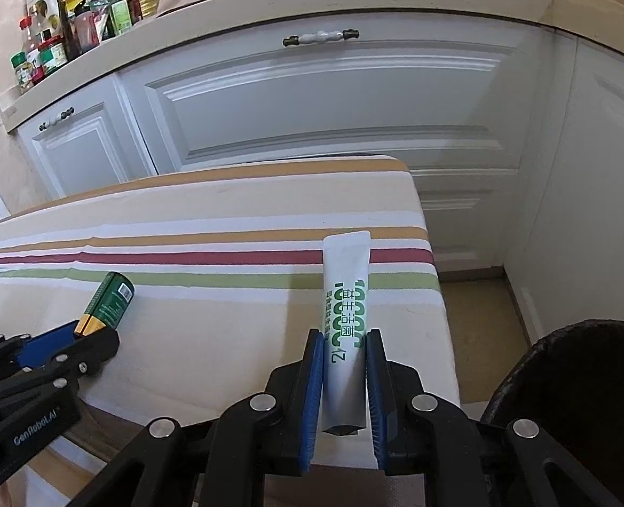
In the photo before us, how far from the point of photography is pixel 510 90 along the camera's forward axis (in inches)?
18.34

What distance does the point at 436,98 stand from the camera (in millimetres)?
506

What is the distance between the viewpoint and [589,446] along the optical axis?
21.2cm

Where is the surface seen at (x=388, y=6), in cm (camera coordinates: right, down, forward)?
(10.6, -37.9, 38.9)

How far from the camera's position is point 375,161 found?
0.278 m

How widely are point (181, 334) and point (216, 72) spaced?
0.494m

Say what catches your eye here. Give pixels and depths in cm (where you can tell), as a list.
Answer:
- table (238, 214): 25.0 cm
- white tube (347, 272): 14.4 cm
- dark round bin (611, 449)

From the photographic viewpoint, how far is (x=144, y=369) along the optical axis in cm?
16.1

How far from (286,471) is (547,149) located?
68.1cm

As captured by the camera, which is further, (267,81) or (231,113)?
(231,113)

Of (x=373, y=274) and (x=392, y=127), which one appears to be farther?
(x=392, y=127)

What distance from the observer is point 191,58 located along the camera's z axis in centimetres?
47.6

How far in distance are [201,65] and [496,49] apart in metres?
0.510

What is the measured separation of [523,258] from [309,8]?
0.693m

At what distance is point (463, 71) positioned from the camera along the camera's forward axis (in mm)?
461

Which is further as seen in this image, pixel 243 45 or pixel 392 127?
pixel 392 127

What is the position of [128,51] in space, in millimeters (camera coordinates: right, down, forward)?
(-342, -361, 444)

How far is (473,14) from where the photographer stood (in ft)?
1.244
